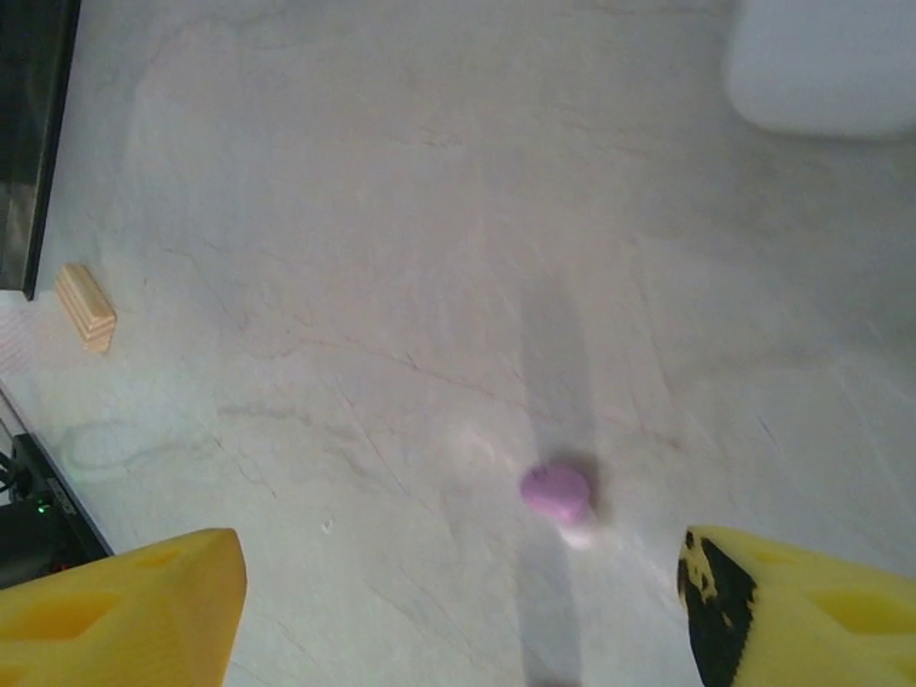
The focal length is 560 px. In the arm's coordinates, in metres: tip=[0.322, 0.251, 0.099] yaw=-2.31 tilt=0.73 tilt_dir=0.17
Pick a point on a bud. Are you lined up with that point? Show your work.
Bud: pixel (554, 491)
Where the gripper would land if lowered straight down: (631, 454)
Error right in the image ≈ -0.020 m
Error up in the image ≈ -0.011 m
Image right, in the arm's axes = (cos(yaw), sin(yaw)) = (cos(-2.31), sin(-2.31)) = (-0.674, -0.739)
Image up, in the arm's axes = (-sin(yaw), cos(yaw)) = (0.739, -0.674)
Move = error right × image right + error up × image up = -0.020 × (-0.674, -0.739) + (-0.011) × (0.739, -0.674) = (0.005, 0.022) m
New position = tip + move = (0.322, 0.251) + (0.005, 0.022) = (0.327, 0.273) m
Length of the move = √(0.005² + 0.022²) = 0.023 m
Lined up (within 0.02 m)? 0.023 ≥ 0.02, so no
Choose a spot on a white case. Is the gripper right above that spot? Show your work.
White case: pixel (832, 57)
Where the gripper would land if lowered straight down: (631, 454)
Error right in the image ≈ 0.049 m
Error up in the image ≈ 0.090 m
Image right, in the arm's axes = (cos(yaw), sin(yaw)) = (cos(-2.31), sin(-2.31)) = (-0.674, -0.739)
Image up, in the arm's axes = (-sin(yaw), cos(yaw)) = (0.739, -0.674)
Move = error right × image right + error up × image up = 0.049 × (-0.674, -0.739) + 0.090 × (0.739, -0.674) = (0.033, -0.097) m
New position = tip + move = (0.322, 0.251) + (0.033, -0.097) = (0.355, 0.154) m
Length of the move = √(0.033² + (-0.097)²) = 0.102 m
Lined up (within 0.02 m)? 0.102 ≥ 0.02, so no
